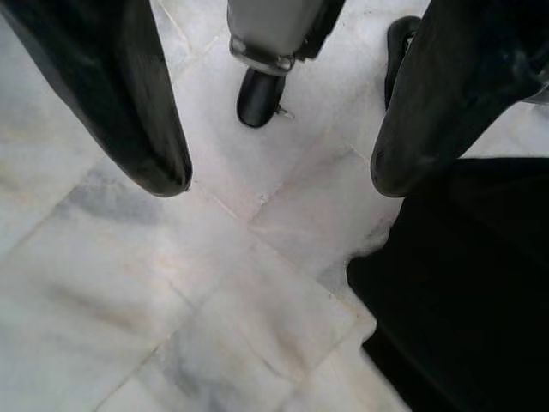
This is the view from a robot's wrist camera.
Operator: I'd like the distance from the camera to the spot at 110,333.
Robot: Somewhere near 0.64 m.
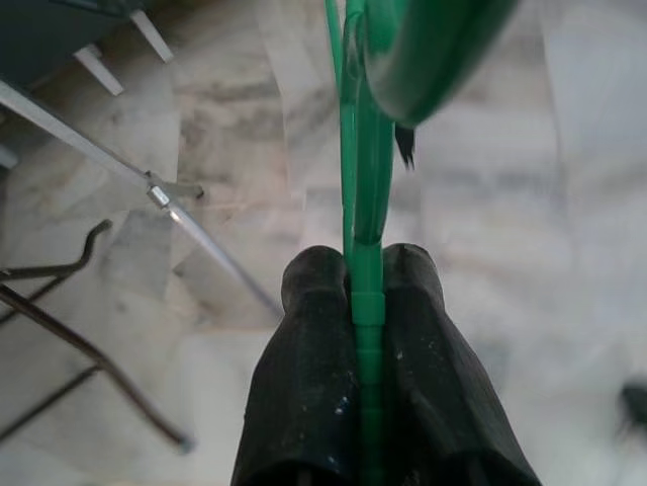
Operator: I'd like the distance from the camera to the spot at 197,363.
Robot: Somewhere near 0.84 m.
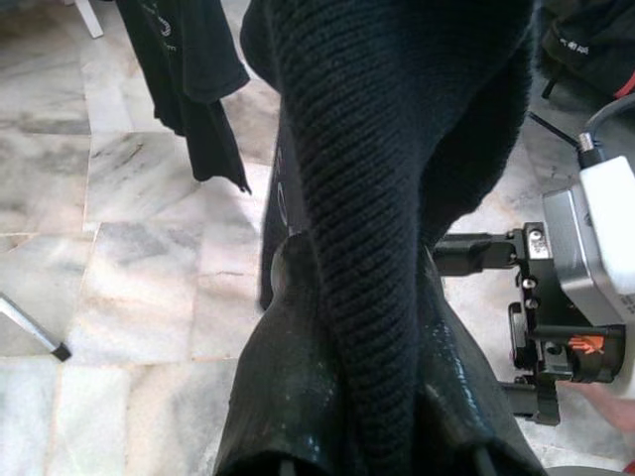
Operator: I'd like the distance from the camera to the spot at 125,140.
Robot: Somewhere near 1.16 m.
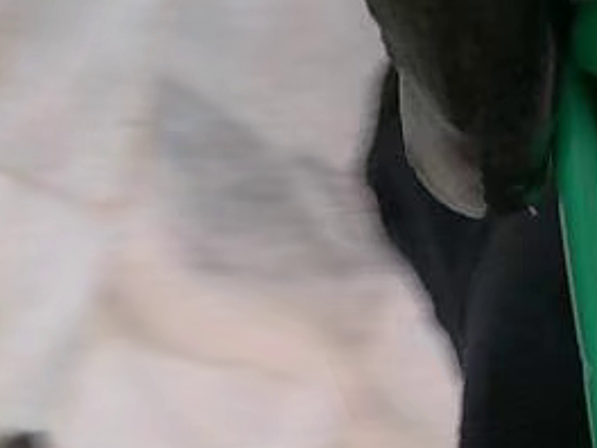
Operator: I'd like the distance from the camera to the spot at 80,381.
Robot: Somewhere near 0.90 m.
